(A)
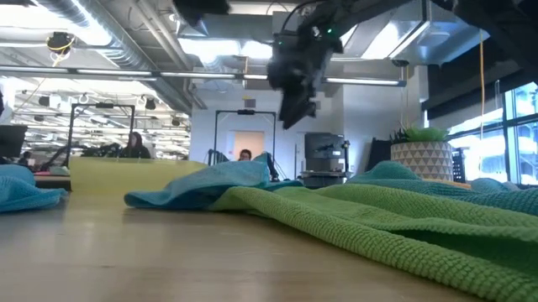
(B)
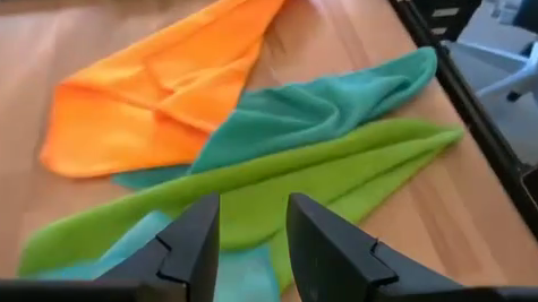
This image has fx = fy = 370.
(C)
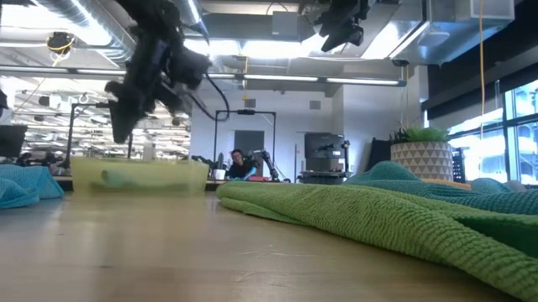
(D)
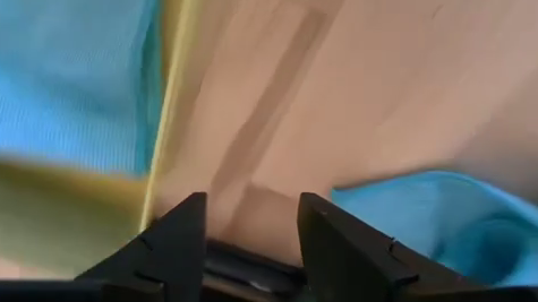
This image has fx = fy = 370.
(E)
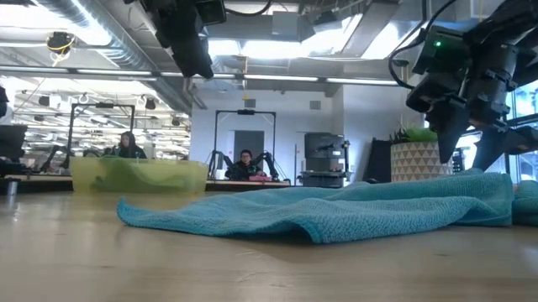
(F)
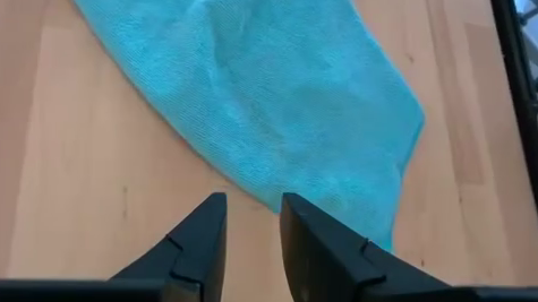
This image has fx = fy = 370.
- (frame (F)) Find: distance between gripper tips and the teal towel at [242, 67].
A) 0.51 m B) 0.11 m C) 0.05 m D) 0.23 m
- D)
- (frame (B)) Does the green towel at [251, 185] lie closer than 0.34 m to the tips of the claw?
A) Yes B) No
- A)
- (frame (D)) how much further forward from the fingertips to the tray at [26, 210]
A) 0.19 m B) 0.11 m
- B)
